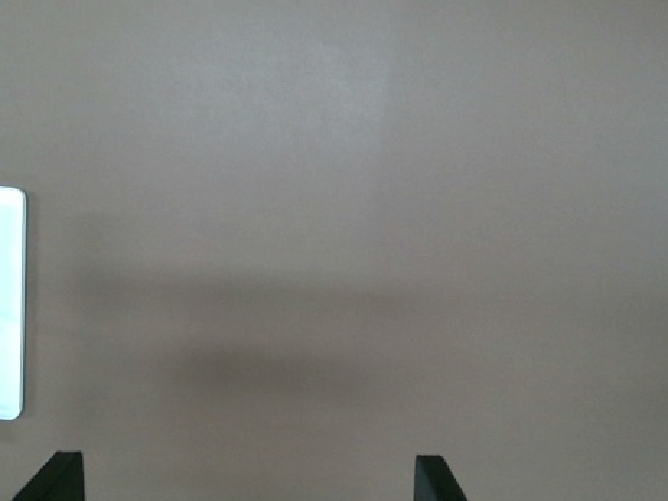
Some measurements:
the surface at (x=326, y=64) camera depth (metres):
0.535
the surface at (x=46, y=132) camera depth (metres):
0.517
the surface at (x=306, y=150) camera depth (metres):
0.546
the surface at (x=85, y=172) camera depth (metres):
0.527
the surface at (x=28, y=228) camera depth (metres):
0.529
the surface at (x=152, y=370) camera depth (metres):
0.564
